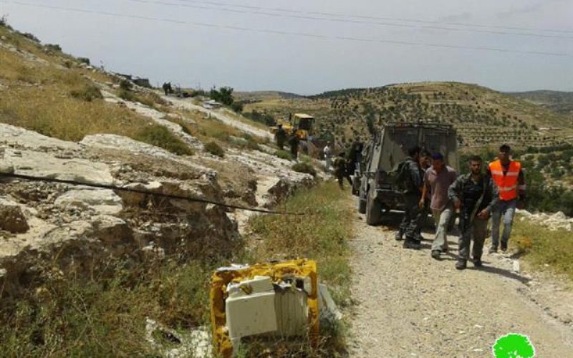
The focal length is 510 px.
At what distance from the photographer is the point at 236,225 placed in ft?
23.8

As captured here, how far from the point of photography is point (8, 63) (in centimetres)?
1883

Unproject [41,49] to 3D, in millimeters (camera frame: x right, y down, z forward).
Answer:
(-15743, -8296, 33000)

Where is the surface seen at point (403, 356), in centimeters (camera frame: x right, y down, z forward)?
(104, 157, 455)

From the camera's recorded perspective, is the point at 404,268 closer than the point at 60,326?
No

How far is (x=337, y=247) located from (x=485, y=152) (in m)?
38.0

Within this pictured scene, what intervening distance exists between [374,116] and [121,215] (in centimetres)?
6539

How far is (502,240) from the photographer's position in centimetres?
851

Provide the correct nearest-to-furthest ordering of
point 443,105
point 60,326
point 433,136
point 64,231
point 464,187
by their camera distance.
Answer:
point 60,326
point 64,231
point 464,187
point 433,136
point 443,105

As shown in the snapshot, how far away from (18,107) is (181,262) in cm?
664

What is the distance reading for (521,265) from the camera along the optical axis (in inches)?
309

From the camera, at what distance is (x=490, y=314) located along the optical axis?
5.57 meters

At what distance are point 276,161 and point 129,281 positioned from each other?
13780 millimetres

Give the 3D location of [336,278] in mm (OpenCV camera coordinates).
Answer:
(617, 1212, 6285)

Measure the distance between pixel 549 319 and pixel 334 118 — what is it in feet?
218

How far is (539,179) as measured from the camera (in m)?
30.8

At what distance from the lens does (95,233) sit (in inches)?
179

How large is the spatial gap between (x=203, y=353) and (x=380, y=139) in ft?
26.5

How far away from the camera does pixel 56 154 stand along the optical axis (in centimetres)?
606

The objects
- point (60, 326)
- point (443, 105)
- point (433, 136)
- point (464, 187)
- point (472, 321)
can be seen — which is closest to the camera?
point (60, 326)

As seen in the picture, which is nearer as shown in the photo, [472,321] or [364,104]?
[472,321]

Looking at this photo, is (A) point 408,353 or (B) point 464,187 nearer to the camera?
(A) point 408,353

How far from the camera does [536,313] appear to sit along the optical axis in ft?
19.2
